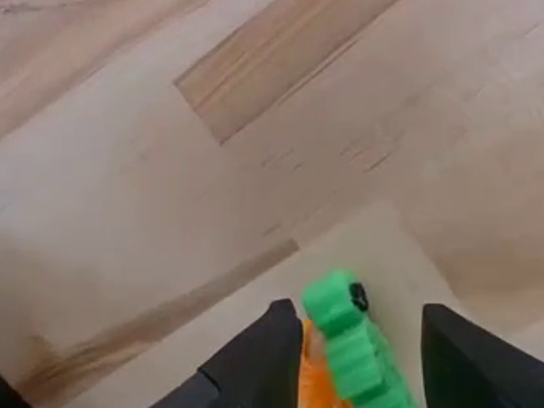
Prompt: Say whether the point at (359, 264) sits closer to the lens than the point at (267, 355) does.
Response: nope

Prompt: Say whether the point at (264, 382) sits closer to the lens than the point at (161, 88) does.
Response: yep

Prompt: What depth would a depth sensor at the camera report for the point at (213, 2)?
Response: approx. 106 mm

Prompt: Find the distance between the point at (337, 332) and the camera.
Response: approx. 106 mm

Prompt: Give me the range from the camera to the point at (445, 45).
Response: approx. 102 mm

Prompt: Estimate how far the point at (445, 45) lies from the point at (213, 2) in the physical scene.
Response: approx. 45 mm

